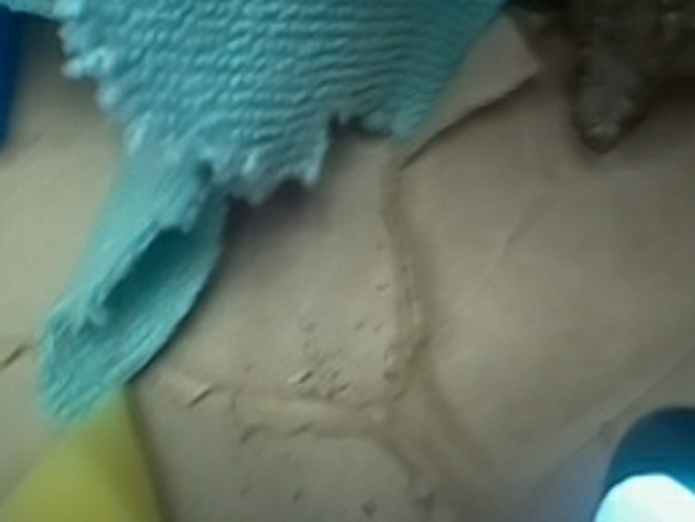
[INFO] depth to the spot at pixel (17, 201): 0.13 m
[INFO] straight-line distance the spot at pixel (436, 220) to the spot at pixel (488, 444): 0.03 m
[INFO] the spot at pixel (17, 201) → the spot at pixel (447, 112) length: 0.06 m
